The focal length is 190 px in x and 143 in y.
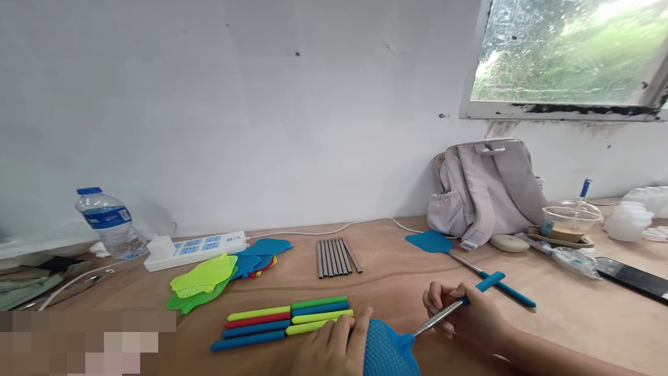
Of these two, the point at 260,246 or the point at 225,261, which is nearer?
the point at 225,261

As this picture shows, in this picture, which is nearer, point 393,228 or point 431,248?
point 431,248

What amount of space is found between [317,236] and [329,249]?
3.50 inches

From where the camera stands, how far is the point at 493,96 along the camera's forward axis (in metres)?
0.643

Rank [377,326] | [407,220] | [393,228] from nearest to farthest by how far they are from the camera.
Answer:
1. [377,326]
2. [393,228]
3. [407,220]

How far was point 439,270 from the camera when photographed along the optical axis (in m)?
0.377

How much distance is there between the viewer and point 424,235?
52.9 cm

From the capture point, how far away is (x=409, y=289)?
327 mm

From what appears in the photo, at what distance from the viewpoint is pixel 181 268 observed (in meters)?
0.451

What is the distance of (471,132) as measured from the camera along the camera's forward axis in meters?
0.618

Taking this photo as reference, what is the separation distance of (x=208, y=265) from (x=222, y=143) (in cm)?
39.2

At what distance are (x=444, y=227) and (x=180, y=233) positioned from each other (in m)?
0.783

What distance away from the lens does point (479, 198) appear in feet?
1.556

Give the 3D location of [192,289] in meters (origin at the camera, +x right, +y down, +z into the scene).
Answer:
(-0.266, 0.256, 0.365)

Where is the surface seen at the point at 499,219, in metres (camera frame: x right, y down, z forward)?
(0.480, 0.120, 0.511)

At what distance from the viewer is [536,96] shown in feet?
2.170

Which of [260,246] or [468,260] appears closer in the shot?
[468,260]

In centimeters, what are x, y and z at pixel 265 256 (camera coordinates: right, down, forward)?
(-16.1, 21.8, 45.3)

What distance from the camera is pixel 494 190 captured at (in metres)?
0.530

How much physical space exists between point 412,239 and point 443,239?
85 mm

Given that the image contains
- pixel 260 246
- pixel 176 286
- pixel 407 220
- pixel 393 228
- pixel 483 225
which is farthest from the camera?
pixel 407 220

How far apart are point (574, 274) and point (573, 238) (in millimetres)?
131

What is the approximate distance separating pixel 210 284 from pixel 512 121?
1.037 m
